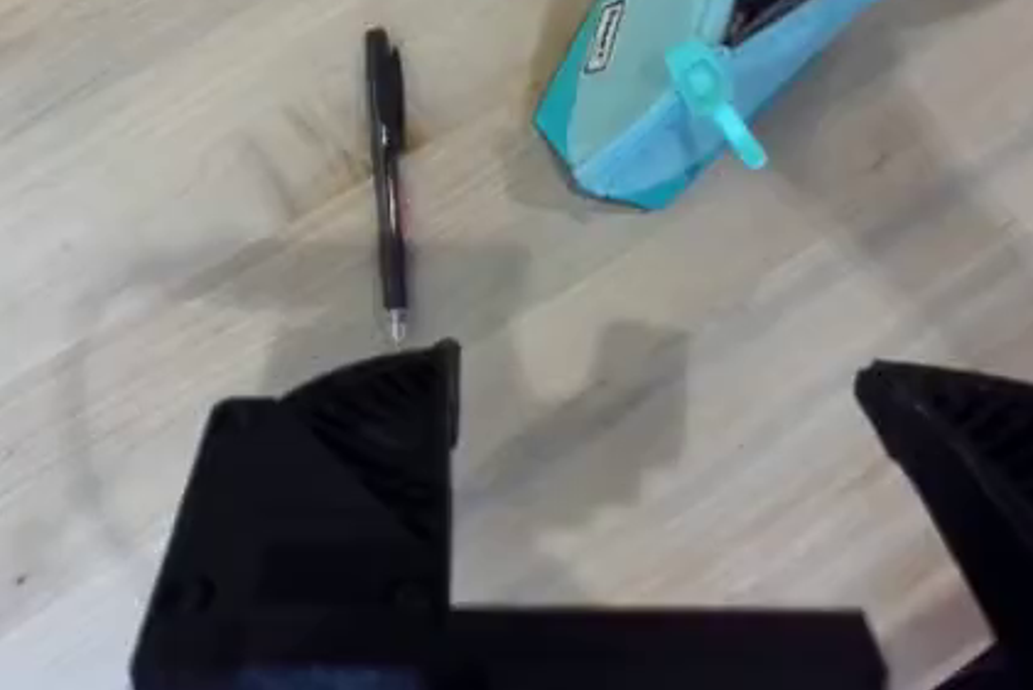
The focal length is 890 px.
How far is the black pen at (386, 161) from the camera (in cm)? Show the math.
Actual size ≈ 14.0 cm
Edges: (384, 30), (391, 337)
Size in pixels = sqrt((391 - 384)^2 + (337 - 30)^2) = 307 px
Depth = focal length * actual size / size in pixels = 890 * 14.0 / 307 = 40.6 cm
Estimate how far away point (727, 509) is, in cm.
43.3
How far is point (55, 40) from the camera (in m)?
0.394
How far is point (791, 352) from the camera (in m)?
0.440
